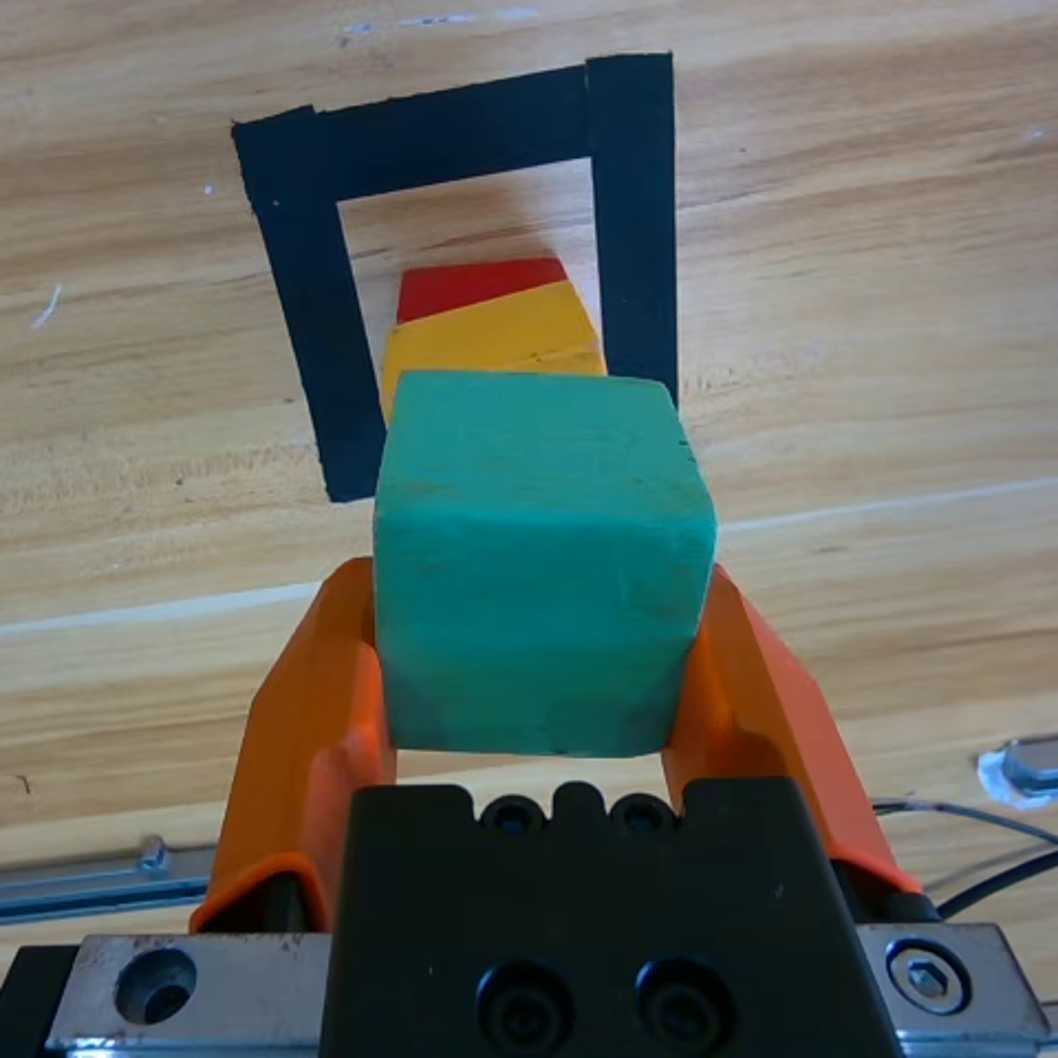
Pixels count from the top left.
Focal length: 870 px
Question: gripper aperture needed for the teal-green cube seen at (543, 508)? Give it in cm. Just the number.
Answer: 3.9

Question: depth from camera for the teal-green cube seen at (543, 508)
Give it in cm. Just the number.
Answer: 10.0

